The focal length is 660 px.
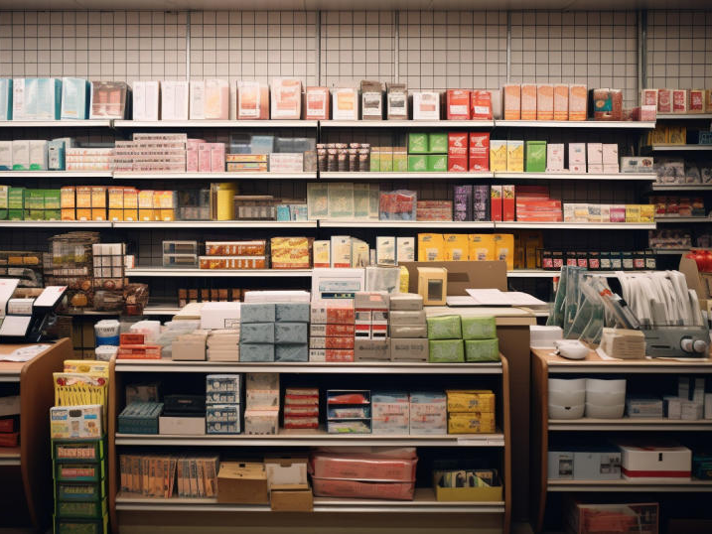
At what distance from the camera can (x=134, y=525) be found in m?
3.34

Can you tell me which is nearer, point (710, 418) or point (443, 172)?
point (710, 418)

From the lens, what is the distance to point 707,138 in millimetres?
6348

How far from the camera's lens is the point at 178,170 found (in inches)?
223

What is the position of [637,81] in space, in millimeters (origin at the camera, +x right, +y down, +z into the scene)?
(2763, -1825, 6634)

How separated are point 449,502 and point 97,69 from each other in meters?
5.29

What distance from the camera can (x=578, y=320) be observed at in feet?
12.6

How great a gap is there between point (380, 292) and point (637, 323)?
4.55 ft

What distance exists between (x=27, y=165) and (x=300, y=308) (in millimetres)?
3678

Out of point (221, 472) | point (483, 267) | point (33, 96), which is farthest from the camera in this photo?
point (33, 96)

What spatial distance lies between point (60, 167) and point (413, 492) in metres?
4.24

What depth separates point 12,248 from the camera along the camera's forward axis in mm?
6309

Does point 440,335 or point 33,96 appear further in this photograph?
point 33,96

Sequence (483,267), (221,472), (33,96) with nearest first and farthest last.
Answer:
(221,472) < (483,267) < (33,96)

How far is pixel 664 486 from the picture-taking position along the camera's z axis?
11.3ft

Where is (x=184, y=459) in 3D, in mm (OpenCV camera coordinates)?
(-889, 994, 3363)

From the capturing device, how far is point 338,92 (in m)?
5.73

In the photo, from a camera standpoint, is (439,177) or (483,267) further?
(439,177)

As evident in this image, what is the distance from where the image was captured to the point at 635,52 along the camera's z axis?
21.7 feet

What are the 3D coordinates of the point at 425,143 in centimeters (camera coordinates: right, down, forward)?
(60, -108, 579)

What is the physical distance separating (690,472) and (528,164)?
10.1 feet

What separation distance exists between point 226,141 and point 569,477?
4317 mm

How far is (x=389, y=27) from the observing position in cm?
645
